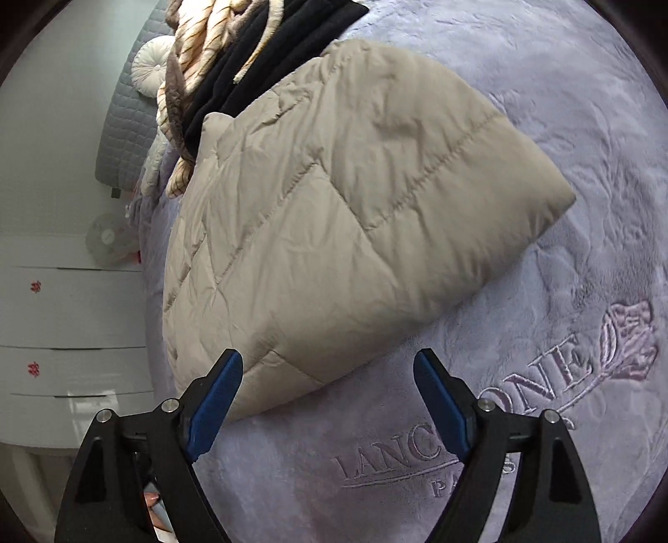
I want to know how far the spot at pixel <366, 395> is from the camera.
Estimated at 171 mm.
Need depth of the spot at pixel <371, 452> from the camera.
About 161 mm from the camera.
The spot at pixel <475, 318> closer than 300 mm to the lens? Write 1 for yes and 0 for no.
1
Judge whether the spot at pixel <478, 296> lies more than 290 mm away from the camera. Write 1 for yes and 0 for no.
0
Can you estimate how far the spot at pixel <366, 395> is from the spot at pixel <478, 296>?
Somewhere around 102 mm.
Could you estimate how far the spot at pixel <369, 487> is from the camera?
The camera is 154 mm from the spot at pixel <369, 487>.
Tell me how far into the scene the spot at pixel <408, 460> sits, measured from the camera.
Its depth is about 140 mm.
